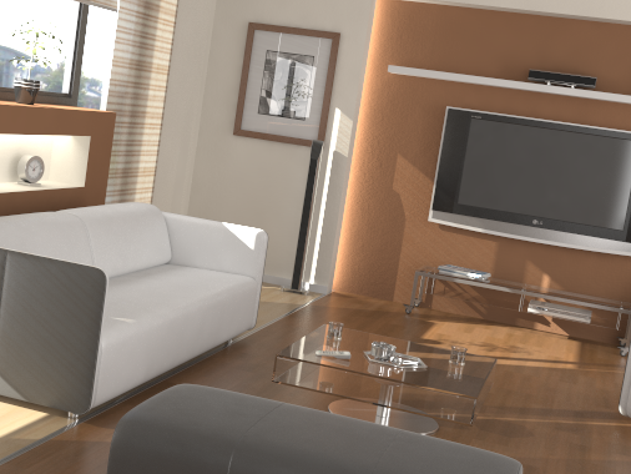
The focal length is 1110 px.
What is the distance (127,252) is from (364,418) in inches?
65.2

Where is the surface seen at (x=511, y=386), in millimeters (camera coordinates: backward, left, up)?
(-6434, -1118, -852)

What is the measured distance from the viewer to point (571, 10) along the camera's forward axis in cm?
799

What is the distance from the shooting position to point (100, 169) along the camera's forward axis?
6.90m

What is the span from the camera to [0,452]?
4.01m

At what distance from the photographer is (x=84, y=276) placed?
4392mm

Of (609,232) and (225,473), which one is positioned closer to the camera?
(225,473)

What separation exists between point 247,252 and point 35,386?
2.22 m

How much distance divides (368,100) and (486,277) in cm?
164

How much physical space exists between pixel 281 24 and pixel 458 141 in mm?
1627

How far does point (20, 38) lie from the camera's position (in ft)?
20.9

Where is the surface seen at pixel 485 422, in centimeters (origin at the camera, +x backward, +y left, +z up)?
(-555, -84, -91)

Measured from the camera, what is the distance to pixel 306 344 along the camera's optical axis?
207 inches

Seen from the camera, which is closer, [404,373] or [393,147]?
[404,373]

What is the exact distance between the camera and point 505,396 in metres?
6.16

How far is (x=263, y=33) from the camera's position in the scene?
8.56 meters

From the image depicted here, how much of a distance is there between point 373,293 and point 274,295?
0.94 meters

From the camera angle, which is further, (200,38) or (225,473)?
(200,38)

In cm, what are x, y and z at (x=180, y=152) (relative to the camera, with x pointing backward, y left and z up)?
(-846, 104, 65)

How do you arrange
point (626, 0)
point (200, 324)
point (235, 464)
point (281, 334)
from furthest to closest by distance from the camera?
point (626, 0) > point (281, 334) > point (200, 324) > point (235, 464)

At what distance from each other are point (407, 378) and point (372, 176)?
396cm

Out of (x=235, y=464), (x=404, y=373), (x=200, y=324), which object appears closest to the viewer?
(x=235, y=464)

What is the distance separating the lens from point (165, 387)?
17.2 ft
